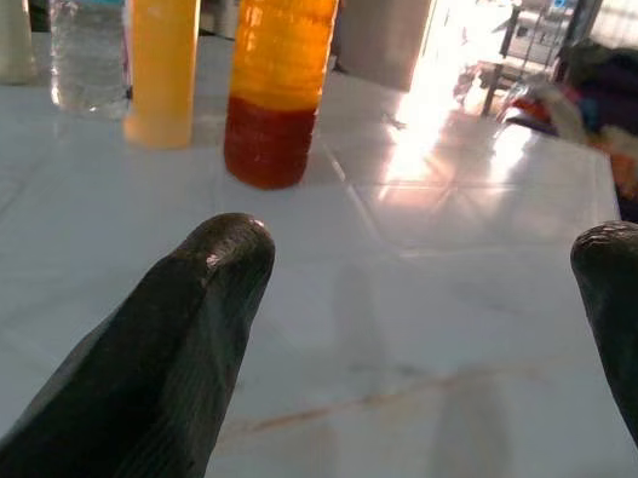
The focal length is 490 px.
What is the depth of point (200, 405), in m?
0.067
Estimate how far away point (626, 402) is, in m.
0.083
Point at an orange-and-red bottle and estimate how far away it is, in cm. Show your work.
Location: (281, 57)
Opposite edges: (233, 44), (327, 64)
Size in pixels = √((327 − 233)² + (64 − 44)²) = 96 px
True size ≈ 6.4 cm
Distance = focal length × true size / size in pixels = 490 × 6.4 / 96 = 32.7 cm
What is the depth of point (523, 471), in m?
0.185
